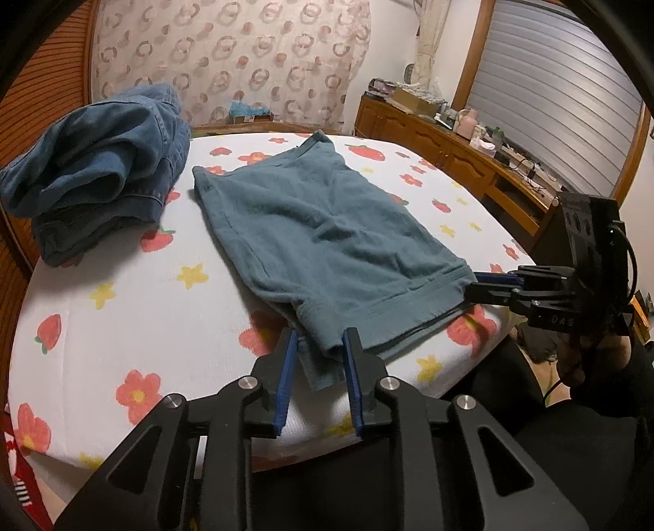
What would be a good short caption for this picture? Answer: Gripper facing clothes on a patterned cloth
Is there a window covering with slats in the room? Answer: Yes, there is
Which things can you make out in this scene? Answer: There are two blue garments, a white cloth with flowers and strawberries, a patterned curtain, wooden cabinets, a slatted blind and black gripper equipment.
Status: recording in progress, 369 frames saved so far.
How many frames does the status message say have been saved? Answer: 369 frames
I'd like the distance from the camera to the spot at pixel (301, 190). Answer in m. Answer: about 0.256 metres
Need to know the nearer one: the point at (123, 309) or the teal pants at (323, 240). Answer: the point at (123, 309)
